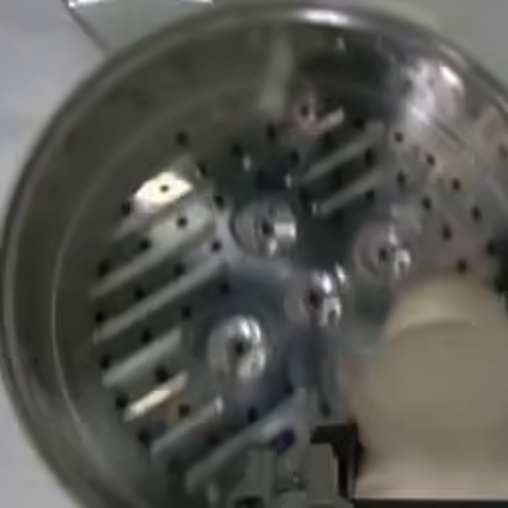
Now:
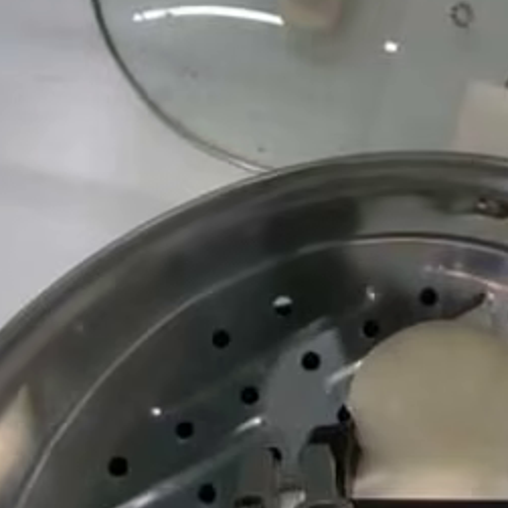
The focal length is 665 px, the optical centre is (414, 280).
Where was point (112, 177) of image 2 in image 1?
hidden
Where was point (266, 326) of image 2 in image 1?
[211, 132]
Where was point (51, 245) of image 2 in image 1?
hidden
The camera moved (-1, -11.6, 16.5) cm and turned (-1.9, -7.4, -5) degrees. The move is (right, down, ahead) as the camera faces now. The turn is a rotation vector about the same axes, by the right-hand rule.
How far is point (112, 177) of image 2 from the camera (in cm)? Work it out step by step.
Same point in image 1: hidden, so can't triangulate
Estimated depth ≈ 38.5 cm
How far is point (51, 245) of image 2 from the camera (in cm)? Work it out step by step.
Same point in image 1: hidden, so can't triangulate
Estimated depth ≈ 37.4 cm
